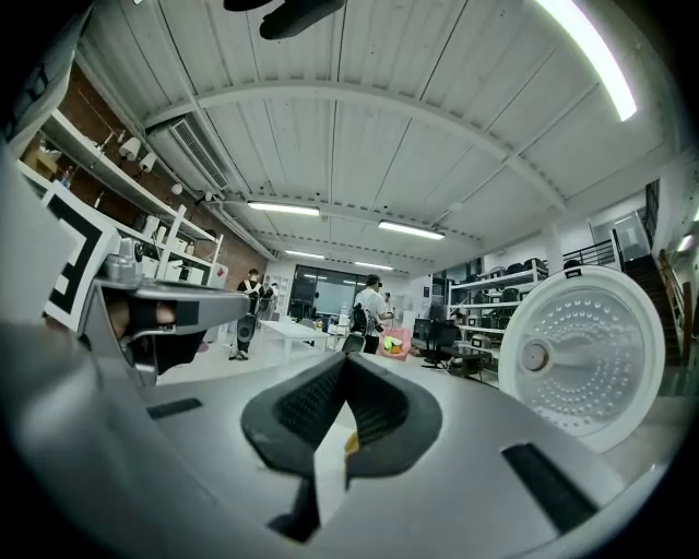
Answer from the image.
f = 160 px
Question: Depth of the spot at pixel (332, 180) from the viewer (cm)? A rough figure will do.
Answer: 223 centimeters

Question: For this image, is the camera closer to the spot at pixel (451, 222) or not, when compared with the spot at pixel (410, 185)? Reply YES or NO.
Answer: NO

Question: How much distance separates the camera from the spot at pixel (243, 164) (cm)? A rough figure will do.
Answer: 192 centimeters

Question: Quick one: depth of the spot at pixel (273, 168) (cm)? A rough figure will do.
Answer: 205 centimeters

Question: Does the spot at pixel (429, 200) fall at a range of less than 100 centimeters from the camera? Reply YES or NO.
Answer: NO

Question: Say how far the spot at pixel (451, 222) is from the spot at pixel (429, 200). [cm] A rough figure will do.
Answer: 78 centimeters

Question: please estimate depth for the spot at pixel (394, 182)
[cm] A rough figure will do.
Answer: 209 centimeters

